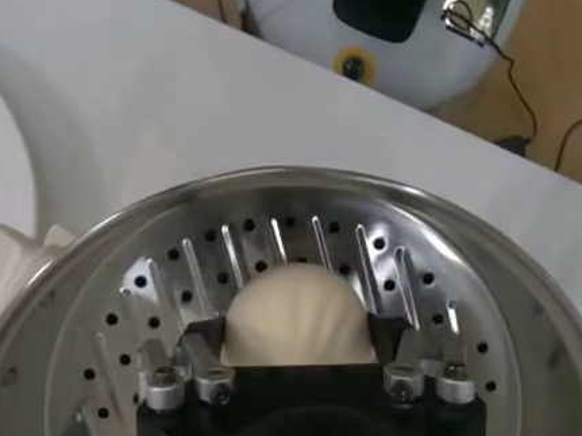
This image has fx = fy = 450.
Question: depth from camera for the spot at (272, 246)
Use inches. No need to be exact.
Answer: around 10in

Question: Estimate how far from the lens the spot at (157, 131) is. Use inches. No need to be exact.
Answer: around 15in

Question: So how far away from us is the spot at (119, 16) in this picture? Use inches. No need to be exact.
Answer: around 15in

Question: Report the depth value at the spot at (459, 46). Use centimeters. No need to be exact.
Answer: around 89cm

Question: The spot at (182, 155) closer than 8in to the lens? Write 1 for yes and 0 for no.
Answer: 0

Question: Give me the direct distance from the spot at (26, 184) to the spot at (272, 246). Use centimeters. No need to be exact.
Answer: around 24cm

